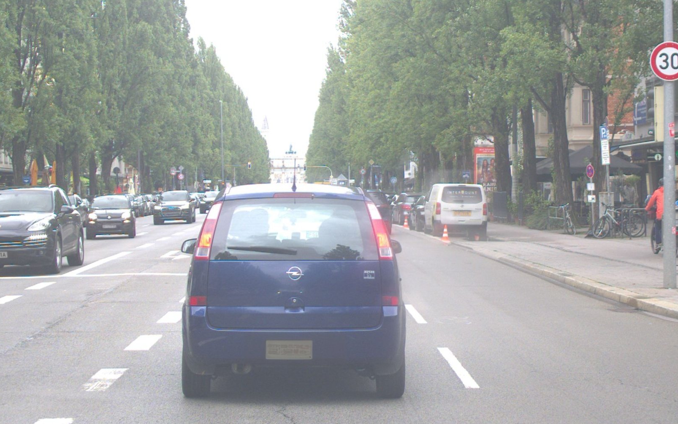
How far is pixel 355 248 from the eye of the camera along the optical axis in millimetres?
10157

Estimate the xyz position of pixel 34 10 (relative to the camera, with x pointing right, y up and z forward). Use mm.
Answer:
(-16562, 10896, 78356)

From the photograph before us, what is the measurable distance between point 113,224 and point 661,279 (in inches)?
1057

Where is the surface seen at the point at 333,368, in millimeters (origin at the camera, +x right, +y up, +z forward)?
(-37, -1073, 9961)

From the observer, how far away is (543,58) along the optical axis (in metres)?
47.4

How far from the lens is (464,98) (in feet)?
248

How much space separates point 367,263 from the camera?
10085 mm

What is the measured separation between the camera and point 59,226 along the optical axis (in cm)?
2745

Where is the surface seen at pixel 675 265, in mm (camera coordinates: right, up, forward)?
(6656, -1060, 28718)

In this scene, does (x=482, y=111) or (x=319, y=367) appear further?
(x=482, y=111)

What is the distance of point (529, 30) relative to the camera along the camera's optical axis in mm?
50695

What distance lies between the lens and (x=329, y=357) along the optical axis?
9.95 m

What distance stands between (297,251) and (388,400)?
49.6 inches

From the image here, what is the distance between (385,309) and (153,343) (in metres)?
5.31

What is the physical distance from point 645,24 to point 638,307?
38.9 ft

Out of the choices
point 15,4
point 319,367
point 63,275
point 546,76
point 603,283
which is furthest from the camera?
point 15,4

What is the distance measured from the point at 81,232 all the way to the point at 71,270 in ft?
3.84

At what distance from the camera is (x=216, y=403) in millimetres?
10400

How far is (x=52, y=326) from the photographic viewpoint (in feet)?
55.5

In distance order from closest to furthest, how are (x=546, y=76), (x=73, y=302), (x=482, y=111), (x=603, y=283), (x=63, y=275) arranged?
(x=73, y=302)
(x=603, y=283)
(x=63, y=275)
(x=546, y=76)
(x=482, y=111)

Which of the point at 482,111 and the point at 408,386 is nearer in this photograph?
the point at 408,386

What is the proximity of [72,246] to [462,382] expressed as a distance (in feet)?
54.6

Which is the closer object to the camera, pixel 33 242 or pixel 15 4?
pixel 33 242
